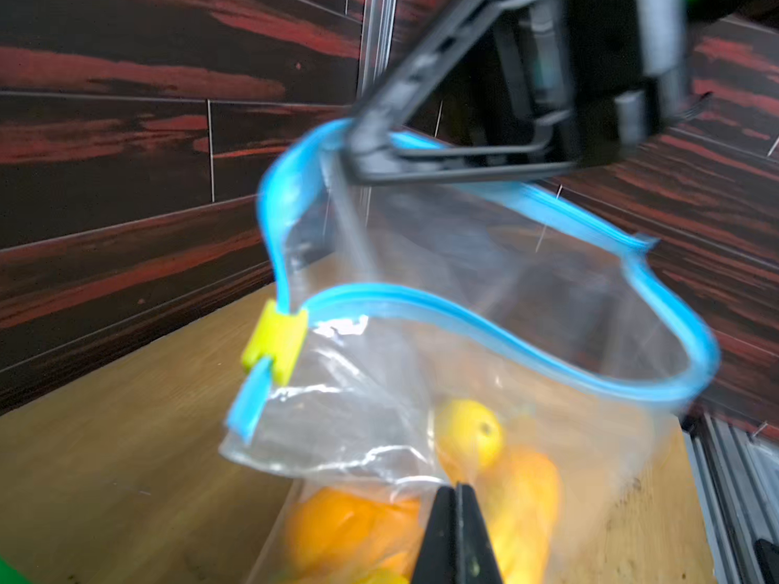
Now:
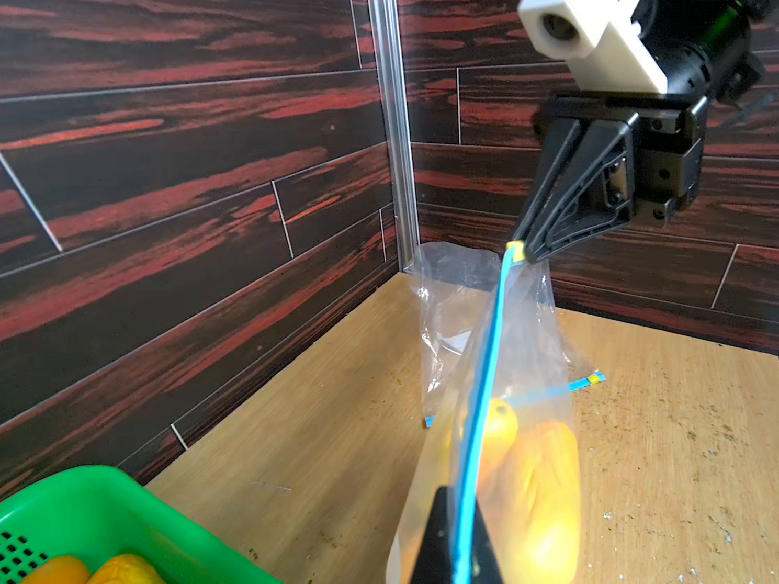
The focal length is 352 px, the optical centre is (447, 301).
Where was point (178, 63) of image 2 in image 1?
out of view
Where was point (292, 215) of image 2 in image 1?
[224, 151]
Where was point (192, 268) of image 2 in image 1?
[62, 174]
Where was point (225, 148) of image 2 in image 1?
[151, 34]
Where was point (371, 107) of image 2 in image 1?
[347, 62]
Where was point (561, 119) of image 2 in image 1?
moved
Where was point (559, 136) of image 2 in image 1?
moved
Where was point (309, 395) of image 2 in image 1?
[200, 374]
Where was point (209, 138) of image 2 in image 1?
[130, 10]
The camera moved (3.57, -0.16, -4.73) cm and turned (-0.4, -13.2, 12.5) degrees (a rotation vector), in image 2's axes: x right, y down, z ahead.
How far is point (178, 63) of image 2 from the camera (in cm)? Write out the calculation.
Same point in image 1: out of view, so can't triangulate
Estimated depth ≈ 35.6 cm
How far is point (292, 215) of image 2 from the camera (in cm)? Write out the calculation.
Same point in image 1: (224, 151)
Lens distortion: small, but non-square pixels can throw off triangulation
Estimated depth ≈ 51.8 cm
